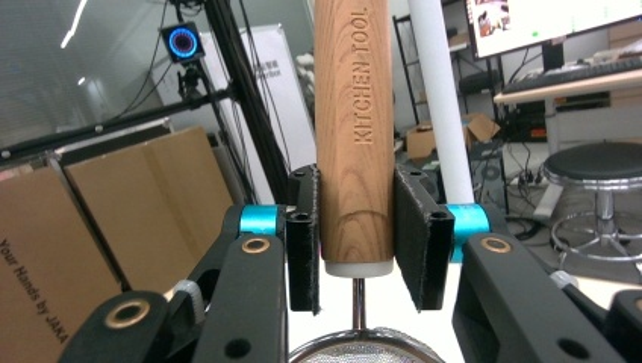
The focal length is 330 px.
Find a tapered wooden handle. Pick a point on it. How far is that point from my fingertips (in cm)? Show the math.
Where the fingertips would meet: pixel (346, 200), depth ≈ 11.2 cm
Tapered wooden handle: pixel (353, 64), depth ≈ 9.0 cm
Forward = object depth - fingertip depth = 9.0 - 11.2 = -2.2 cm
Right of the fingertips ≈ 0.0 cm
Down from the fingertips ≈ -3.8 cm
Distance = sqrt(forward^2 + right^2 + down^2) = sqrt((-2.2)^2 + 0.0^2 + (-3.8)^2) = 4.4 cm
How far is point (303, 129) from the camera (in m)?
2.48
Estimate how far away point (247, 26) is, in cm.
122.3
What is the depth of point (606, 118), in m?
1.46
